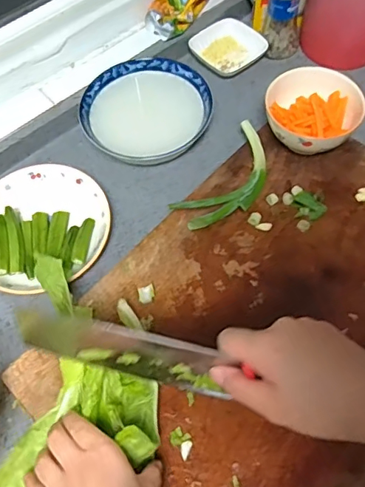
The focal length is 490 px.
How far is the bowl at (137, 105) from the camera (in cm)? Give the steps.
Edge pixels: (78, 112), (213, 112)
Real size: about 18.9 cm
Apparent size = 213 - 78 = 135 px
Distance = focal length * real size / apparent size = 490 * 18.9 / 135 = 68.6 cm
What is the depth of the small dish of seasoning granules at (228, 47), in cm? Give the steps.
Edge pixels: (202, 63), (252, 28)
Real size: about 9.4 cm
Apparent size = sqrt((252 - 202)^2 + (63 - 28)^2) = 61 px
Distance = focal length * real size / apparent size = 490 * 9.4 / 61 = 75.5 cm
